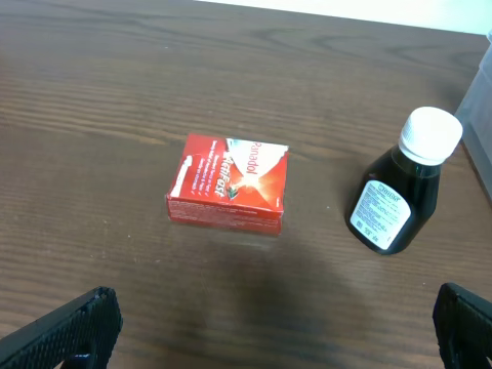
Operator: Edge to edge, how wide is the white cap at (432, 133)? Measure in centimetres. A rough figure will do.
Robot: Somewhere near 3 cm.
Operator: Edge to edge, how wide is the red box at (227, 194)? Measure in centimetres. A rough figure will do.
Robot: Somewhere near 8 cm.
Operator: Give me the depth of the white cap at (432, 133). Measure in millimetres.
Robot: 183 mm.
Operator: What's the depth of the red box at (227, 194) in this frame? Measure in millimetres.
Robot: 243 mm from the camera.
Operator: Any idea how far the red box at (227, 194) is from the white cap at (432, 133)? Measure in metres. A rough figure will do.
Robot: roughly 0.14 m
